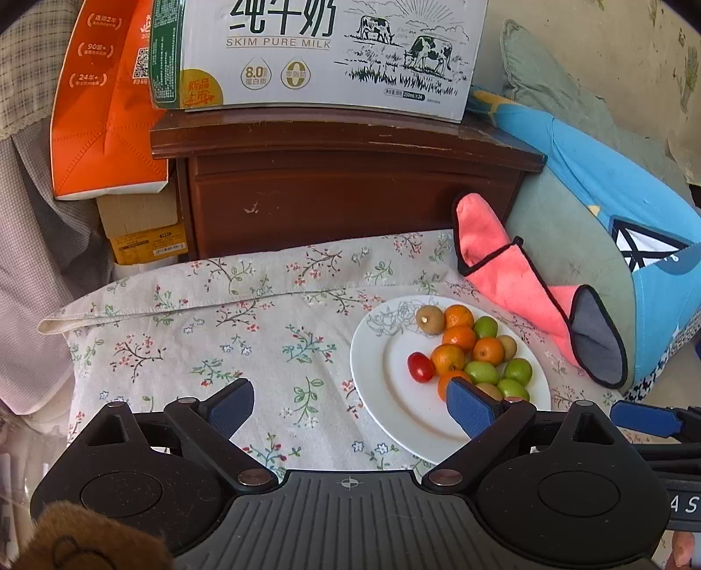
distance from camera to the point at x=499, y=132? I need it in mm.
420 millimetres.
How far into the scene is the point at x=319, y=195, counting from the camera? I need it in mm.
335 millimetres.
Which is further off, the point at x=199, y=159 or the point at x=429, y=95?
The point at x=429, y=95.
